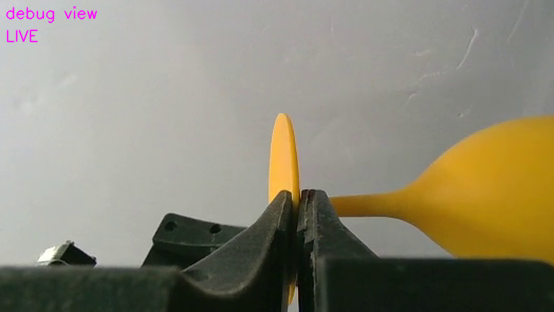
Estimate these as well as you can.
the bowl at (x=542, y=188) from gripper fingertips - 93 millimetres
